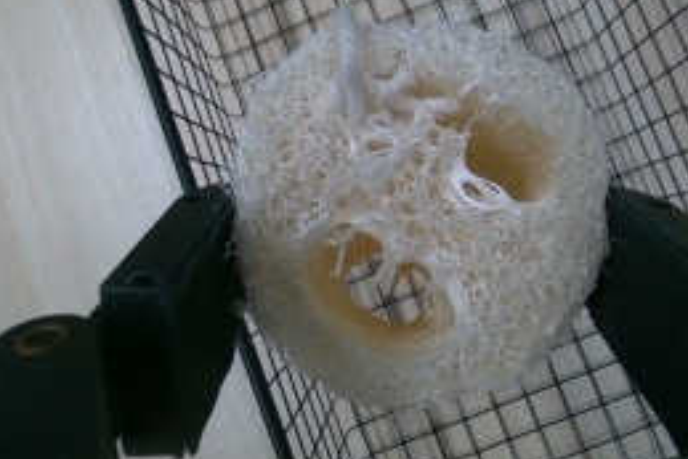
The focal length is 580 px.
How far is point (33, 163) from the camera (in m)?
0.243
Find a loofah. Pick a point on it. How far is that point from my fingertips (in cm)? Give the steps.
Where the fingertips would meet: pixel (405, 211), depth ~ 11.2 cm
Loofah: pixel (421, 163), depth ~ 8.4 cm
Ahead = object depth - fingertip depth = 8.4 - 11.2 = -2.8 cm
Right of the fingertips ~ 0.0 cm
Down from the fingertips ~ -0.9 cm
Straight-line distance = sqrt(ahead**2 + right**2 + down**2) = sqrt((-2.8)**2 + 0.0**2 + (-0.9)**2) = 2.9 cm
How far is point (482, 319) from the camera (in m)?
0.082
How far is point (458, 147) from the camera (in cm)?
8.5
